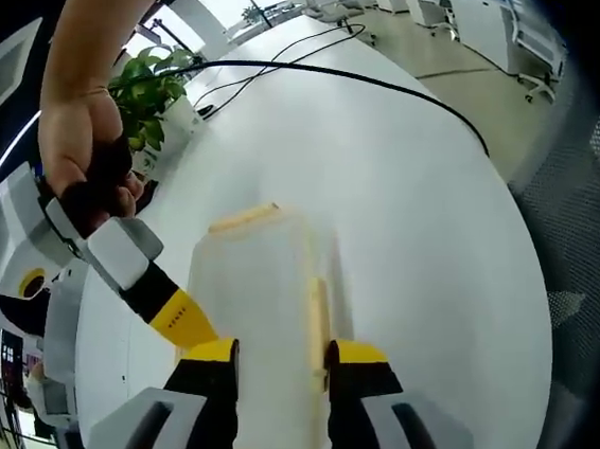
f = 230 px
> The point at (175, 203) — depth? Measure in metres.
It's about 0.382m away.
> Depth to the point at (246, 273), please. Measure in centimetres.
About 23.0cm.
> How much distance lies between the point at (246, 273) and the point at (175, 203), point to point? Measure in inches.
That's roughly 10.0in.
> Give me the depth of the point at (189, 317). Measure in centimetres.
Maybe 9.3cm.
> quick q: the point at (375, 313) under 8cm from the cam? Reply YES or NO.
NO
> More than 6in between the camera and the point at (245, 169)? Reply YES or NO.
YES
